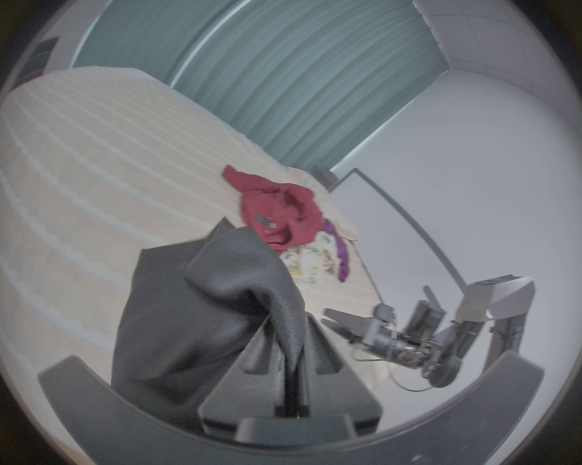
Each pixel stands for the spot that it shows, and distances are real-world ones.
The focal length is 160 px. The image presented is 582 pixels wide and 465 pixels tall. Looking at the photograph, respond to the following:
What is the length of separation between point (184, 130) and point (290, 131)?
1.14 metres

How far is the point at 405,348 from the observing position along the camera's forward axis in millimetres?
192

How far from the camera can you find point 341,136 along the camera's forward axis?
144.7 cm

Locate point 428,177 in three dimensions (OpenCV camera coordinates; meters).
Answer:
(0.956, -0.379, 0.832)

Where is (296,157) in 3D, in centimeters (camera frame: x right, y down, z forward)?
(6.1, -78.6, 155.7)

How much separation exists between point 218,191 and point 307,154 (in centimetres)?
141.1

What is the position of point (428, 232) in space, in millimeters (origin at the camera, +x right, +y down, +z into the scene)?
(798, 2, 728)

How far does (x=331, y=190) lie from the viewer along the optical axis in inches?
58.75

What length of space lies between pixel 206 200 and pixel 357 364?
0.58 m

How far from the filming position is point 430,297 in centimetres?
59.3

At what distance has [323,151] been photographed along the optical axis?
5.088 ft

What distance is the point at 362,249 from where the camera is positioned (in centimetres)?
100.8

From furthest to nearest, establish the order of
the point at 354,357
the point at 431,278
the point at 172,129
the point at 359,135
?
the point at 359,135 > the point at 431,278 > the point at 172,129 > the point at 354,357

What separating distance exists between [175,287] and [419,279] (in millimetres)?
987

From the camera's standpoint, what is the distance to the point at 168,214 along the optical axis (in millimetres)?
240

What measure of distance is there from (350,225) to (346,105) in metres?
1.20

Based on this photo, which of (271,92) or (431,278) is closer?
(431,278)

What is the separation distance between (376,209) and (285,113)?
1.14 metres

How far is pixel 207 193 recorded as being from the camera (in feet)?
1.17

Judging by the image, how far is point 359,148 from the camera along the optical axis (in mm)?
1478

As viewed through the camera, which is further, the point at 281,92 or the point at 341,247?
the point at 281,92

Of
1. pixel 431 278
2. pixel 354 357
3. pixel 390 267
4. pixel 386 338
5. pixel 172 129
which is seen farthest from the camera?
pixel 390 267

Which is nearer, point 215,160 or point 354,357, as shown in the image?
point 354,357
